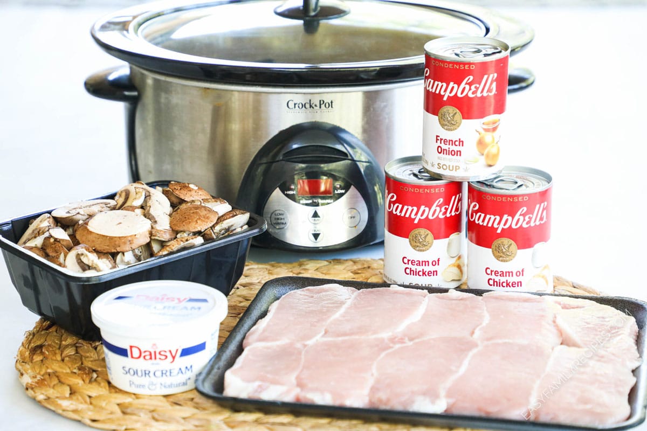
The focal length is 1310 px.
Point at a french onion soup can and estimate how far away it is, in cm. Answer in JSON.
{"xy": [463, 107], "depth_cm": 101.5}
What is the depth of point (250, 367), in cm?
93.1
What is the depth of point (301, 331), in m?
0.975
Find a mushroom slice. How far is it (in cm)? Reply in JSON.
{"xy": [114, 231], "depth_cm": 100.7}
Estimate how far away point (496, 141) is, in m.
1.027
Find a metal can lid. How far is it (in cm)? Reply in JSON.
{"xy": [515, 181], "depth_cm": 105.7}
